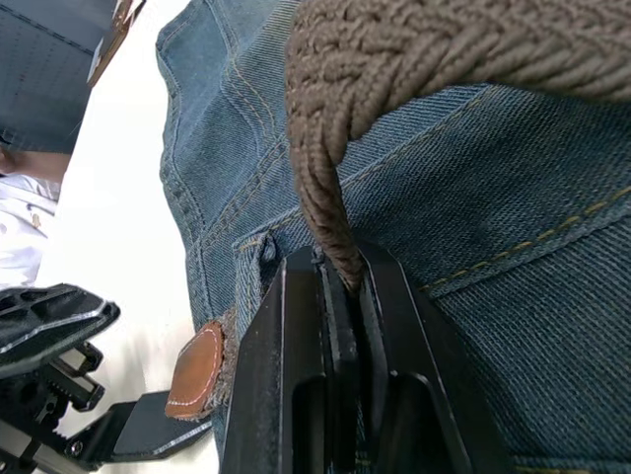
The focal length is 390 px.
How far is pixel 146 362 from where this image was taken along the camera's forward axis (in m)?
0.20

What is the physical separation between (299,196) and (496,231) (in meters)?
0.05

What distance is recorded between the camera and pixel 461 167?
0.288 feet

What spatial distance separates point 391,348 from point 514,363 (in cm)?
3.3

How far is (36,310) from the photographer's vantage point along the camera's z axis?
148 mm

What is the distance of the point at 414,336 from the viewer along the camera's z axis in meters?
0.06

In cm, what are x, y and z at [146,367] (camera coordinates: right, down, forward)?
(-8.8, 7.0, 19.9)

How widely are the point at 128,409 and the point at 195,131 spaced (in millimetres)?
139

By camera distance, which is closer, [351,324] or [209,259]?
[351,324]

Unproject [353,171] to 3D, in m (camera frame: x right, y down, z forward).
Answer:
(0.011, -0.017, 0.107)

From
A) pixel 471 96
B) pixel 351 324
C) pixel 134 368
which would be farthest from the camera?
pixel 134 368

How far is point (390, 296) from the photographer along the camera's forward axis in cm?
6.9

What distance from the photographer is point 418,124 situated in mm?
98

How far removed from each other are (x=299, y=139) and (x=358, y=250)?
0.082 ft

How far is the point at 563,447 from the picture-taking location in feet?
0.22

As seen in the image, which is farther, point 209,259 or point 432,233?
point 209,259

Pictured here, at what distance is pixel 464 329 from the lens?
0.08 metres

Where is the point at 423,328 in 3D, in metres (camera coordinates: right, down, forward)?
(0.018, 0.016, 0.065)

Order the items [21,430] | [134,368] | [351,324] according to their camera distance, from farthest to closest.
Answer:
[134,368] > [21,430] > [351,324]

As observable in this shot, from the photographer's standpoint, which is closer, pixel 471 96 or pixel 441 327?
pixel 441 327

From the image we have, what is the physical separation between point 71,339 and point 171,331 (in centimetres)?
4.6

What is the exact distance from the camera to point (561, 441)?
2.67 inches
